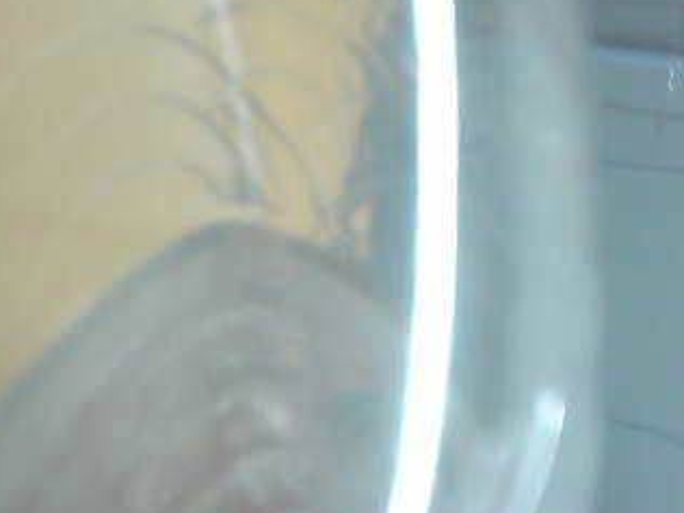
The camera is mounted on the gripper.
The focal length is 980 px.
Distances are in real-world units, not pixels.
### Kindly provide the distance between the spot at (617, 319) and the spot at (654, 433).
As the crow flies, the spot at (617, 319) to the spot at (654, 433) is 0.20 metres.

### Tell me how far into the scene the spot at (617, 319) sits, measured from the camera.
Relative to the camera, the spot at (617, 319) sits at a depth of 1.76 metres.

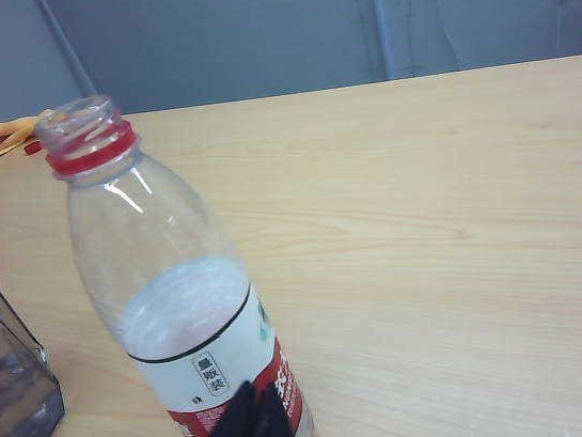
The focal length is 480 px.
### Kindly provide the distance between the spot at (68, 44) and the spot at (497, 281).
As the crow flies, the spot at (68, 44) to the spot at (497, 281) is 2.62 metres.

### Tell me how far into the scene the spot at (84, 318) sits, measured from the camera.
Relative to the camera, the spot at (84, 318) sits at a depth of 0.47 metres.

